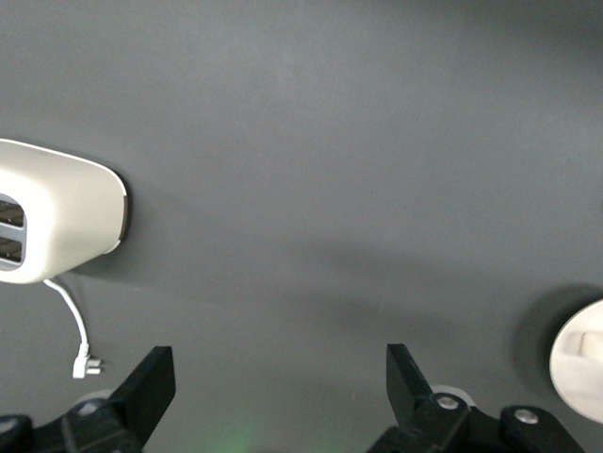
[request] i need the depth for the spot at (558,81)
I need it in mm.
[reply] The depth is 467 millimeters.
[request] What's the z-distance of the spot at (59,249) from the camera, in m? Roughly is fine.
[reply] I'd estimate 0.41 meters.
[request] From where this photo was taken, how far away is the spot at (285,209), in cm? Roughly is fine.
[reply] About 53 centimeters from the camera.
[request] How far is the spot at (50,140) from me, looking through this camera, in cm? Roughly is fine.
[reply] 53 centimeters, roughly.
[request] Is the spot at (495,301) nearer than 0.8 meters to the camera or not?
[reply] yes
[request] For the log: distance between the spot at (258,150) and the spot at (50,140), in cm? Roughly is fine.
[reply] Looks like 31 centimeters.
